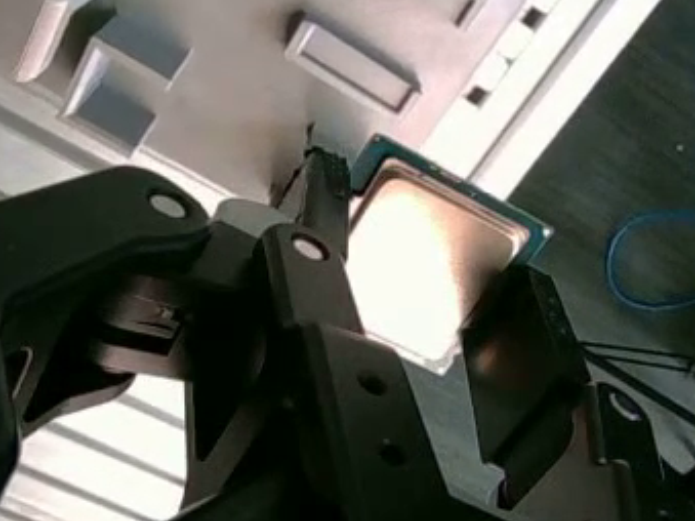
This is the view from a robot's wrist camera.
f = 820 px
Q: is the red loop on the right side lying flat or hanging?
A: There's no red loop on the right; the one there is blue.
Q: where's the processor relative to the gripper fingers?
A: It's between the two black gripper fingers.
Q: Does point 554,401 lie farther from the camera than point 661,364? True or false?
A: False.
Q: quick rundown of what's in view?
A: A black gripper is holding a CPU with a shiny metal lid and a green edge. Behind it is a pale grey panel with raised and recessed rectangular shapes, next to a dark surface. A thin blue loop lies on the right, and there's a bright white striped area at the bottom left.
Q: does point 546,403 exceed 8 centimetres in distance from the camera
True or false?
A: True.
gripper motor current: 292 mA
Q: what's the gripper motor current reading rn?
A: The gripper motor current reads 292 mA.
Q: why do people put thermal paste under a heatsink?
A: It fills tiny air gaps so heat moves from the chip to the heatsink more easily.
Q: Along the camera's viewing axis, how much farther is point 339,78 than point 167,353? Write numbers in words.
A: Twenty-three centimetres.
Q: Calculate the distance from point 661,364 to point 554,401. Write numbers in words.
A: One hundred forty centimetres.
